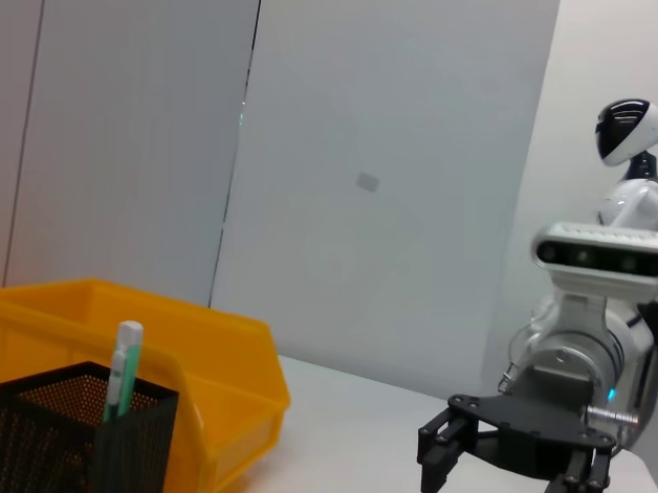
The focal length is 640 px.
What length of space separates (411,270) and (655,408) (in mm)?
1483

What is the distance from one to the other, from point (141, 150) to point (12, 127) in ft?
0.616

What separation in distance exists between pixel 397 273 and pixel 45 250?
0.468 metres

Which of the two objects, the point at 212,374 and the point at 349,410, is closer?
the point at 212,374

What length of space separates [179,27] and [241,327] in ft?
1.252

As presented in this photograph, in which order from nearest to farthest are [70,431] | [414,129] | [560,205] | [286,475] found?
1. [70,431]
2. [286,475]
3. [414,129]
4. [560,205]

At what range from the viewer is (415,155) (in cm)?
88.1

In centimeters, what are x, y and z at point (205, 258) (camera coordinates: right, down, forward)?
(-17.7, 1.7, 91.6)

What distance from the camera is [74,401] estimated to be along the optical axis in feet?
1.321

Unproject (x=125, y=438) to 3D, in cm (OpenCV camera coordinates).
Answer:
(-10.9, 10.2, 34.1)

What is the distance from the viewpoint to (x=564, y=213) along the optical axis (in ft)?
8.458

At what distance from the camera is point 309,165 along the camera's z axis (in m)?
0.914

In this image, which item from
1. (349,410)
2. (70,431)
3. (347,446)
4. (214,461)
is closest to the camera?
(70,431)

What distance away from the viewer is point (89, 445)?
1.050 ft

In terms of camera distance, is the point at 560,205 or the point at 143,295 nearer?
the point at 143,295

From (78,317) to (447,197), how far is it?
1.657 ft

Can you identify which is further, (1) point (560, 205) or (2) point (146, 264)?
(1) point (560, 205)

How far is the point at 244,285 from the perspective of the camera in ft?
3.098

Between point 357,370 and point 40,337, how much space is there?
1.723ft

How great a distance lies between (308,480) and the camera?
54.6 cm

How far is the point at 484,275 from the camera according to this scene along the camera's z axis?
871 millimetres

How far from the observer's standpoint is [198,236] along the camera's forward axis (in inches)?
34.65

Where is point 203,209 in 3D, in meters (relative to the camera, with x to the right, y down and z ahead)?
(-0.173, -0.051, 0.881)
